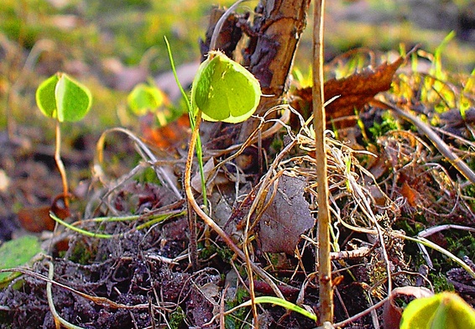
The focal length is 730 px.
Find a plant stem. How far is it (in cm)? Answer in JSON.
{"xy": [61, 164], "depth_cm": 18.5}
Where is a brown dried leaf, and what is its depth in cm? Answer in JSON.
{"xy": [354, 89], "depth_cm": 17.1}
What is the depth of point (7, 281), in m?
0.161
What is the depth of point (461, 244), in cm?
15.3
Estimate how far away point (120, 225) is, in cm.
17.2
